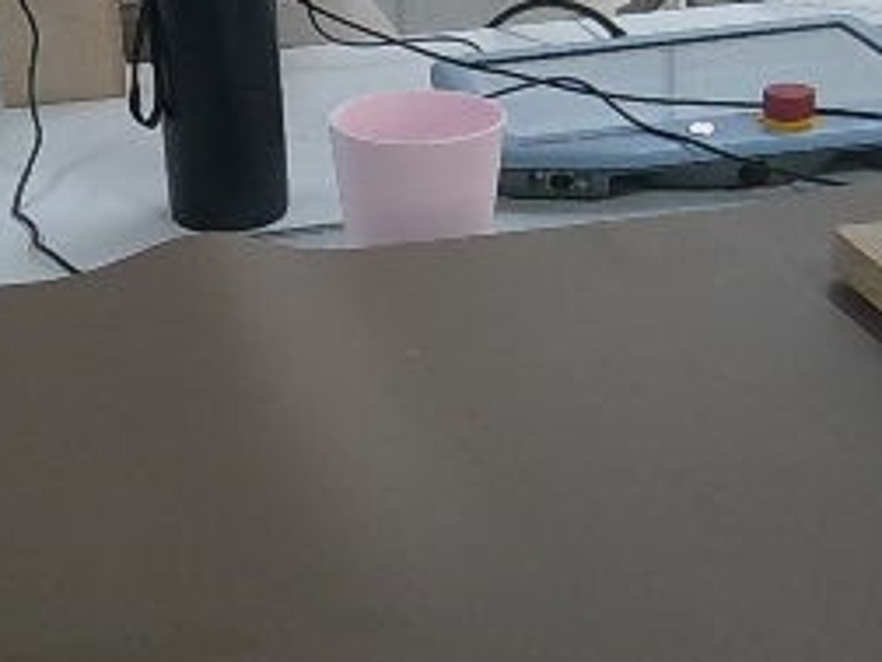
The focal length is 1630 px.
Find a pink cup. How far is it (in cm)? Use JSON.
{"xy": [414, 152], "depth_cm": 67.2}
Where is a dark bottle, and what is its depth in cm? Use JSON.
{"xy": [215, 36], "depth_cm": 89.6}
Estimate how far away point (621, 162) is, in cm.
92.0
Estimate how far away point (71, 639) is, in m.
0.397
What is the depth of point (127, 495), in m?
0.460
